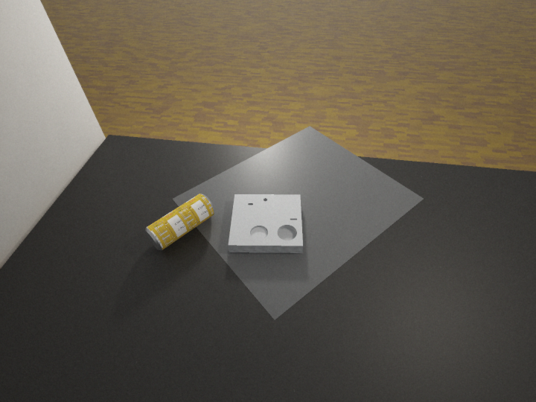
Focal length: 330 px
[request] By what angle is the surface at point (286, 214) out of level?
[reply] 0 degrees
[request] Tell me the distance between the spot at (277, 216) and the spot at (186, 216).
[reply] 18.0 centimetres
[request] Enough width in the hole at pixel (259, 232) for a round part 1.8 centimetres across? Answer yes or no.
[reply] Yes
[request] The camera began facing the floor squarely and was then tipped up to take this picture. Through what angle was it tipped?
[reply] 42 degrees
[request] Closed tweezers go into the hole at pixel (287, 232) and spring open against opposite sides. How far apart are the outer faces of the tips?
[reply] 3.8 centimetres
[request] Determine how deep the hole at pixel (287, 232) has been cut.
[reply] 1.1 centimetres
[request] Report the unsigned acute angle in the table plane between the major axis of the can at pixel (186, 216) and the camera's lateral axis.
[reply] 44 degrees
